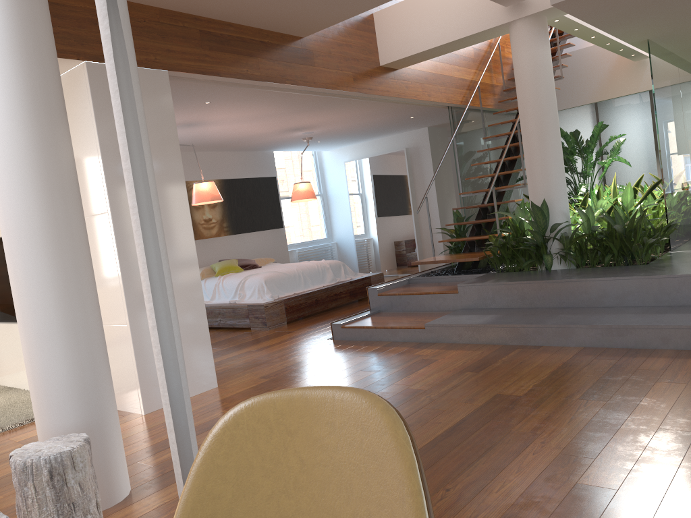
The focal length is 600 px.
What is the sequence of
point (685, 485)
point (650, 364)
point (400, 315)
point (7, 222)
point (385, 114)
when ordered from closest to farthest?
point (685, 485)
point (7, 222)
point (650, 364)
point (400, 315)
point (385, 114)

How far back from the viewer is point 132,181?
2.11 m

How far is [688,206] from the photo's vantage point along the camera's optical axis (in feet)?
20.1

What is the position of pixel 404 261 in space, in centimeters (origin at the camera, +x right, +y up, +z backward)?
(99, -4, -1005)

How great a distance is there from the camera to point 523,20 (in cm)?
517

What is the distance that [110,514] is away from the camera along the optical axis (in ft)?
8.10

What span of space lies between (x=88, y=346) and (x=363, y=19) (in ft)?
15.1

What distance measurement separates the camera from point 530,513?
2.02 m

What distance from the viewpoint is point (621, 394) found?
302cm

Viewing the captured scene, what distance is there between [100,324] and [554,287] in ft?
11.2

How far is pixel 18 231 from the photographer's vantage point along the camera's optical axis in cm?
241

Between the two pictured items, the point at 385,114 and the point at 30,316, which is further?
the point at 385,114

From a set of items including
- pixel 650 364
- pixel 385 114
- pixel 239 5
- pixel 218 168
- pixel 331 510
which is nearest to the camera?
pixel 331 510

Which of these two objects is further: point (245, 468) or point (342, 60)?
point (342, 60)

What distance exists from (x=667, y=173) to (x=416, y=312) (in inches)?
104

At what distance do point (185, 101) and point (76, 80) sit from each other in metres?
1.73

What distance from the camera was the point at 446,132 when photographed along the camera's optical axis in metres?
10.0

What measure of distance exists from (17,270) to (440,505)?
6.21ft

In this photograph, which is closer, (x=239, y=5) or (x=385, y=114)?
(x=239, y=5)

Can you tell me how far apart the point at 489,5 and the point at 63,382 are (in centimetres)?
467

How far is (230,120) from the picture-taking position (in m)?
6.71

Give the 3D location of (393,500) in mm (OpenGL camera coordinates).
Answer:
(85, -425, -1052)

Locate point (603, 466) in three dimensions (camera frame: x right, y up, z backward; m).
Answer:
(0.98, -0.79, -2.28)
